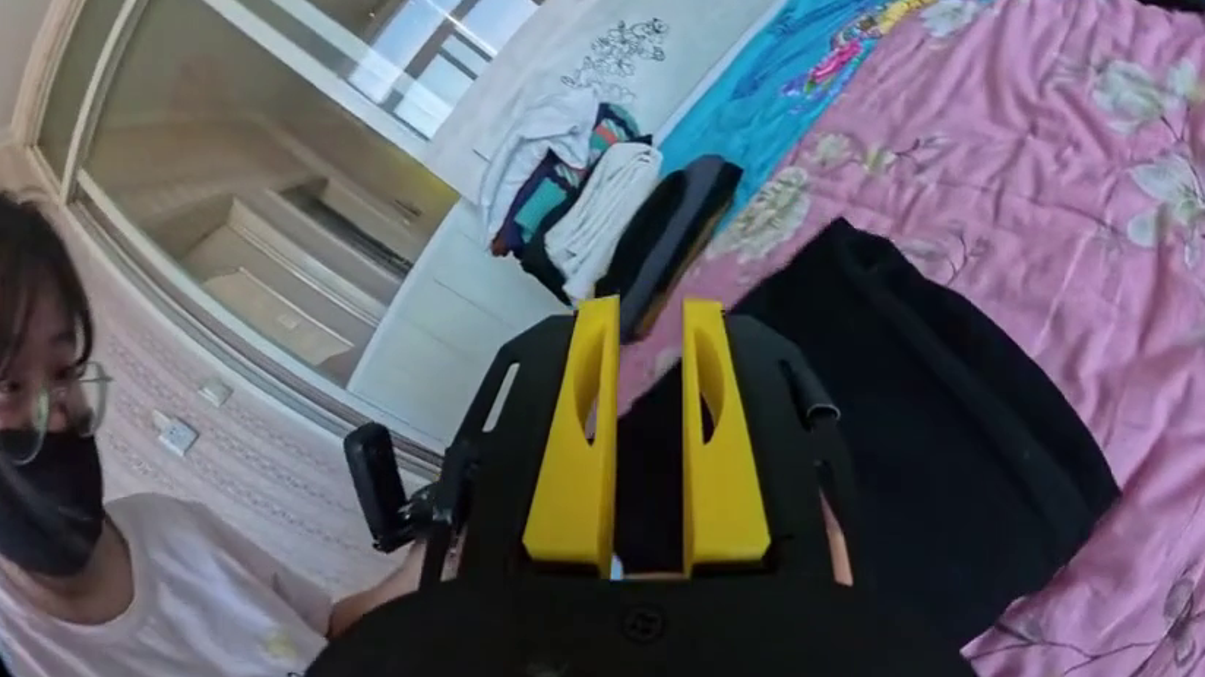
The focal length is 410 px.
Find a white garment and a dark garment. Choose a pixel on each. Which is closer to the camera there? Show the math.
White garment: at (582, 240), depth ≈ 78.3 cm
Dark garment: at (977, 478), depth ≈ 22.0 cm
Depths: 22.0 < 78.3
Answer: dark garment
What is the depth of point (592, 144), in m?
0.801
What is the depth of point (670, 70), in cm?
112.8
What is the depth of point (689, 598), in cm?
4.7
